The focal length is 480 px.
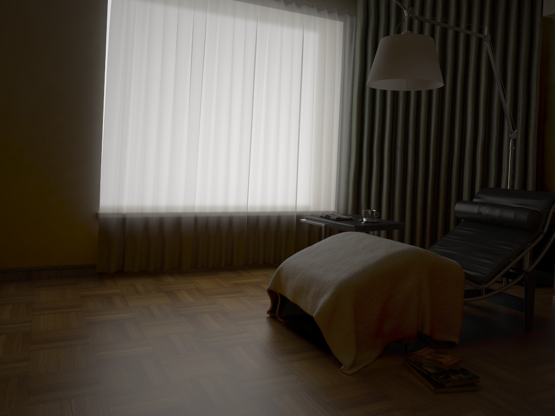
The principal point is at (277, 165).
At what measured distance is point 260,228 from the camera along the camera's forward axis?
405 centimetres

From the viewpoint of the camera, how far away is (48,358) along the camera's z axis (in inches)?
83.7

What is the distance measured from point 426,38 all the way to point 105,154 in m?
2.33

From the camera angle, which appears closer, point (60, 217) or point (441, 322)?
point (441, 322)

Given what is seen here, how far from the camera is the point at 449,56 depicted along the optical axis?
4088 mm

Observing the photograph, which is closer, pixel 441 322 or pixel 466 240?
pixel 441 322

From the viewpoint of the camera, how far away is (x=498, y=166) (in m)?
3.96

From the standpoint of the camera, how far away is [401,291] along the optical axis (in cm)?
236

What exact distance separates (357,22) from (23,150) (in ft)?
9.68

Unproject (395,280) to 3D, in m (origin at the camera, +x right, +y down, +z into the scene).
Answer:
(0.58, 0.57, 2.34)

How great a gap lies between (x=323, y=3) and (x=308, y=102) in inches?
36.9

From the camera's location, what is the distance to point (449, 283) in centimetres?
250

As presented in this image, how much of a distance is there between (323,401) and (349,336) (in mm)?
389

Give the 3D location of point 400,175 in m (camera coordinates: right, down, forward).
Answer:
(1.07, 0.09, 4.17)

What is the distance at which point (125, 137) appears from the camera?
3.56 m

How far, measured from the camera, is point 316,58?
427 centimetres

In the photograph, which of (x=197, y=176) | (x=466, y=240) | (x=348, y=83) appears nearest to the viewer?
(x=466, y=240)

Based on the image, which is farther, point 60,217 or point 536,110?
point 536,110

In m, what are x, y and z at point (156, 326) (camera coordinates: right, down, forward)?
(-0.65, 0.87, 2.58)

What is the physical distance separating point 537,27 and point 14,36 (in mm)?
3965

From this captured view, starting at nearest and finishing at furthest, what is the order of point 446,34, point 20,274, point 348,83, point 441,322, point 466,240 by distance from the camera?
point 441,322 < point 466,240 < point 20,274 < point 446,34 < point 348,83

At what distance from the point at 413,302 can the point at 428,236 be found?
1895mm

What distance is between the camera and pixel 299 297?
2.45 meters
